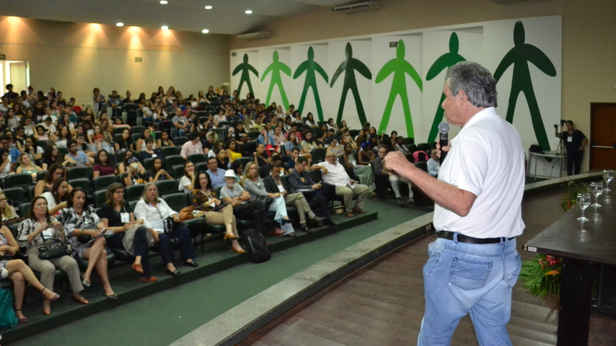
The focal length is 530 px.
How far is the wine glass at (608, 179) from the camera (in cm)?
449.2
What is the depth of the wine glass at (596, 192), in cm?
372.5
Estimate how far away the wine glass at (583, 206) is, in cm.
326.6
